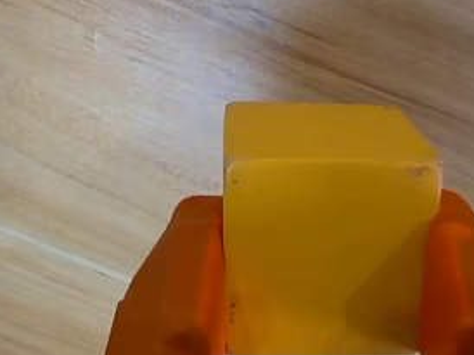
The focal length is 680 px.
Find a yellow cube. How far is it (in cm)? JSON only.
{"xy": [331, 182], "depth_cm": 12.2}
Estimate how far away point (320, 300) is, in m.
0.131
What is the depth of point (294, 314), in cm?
13.2
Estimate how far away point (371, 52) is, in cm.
20.1
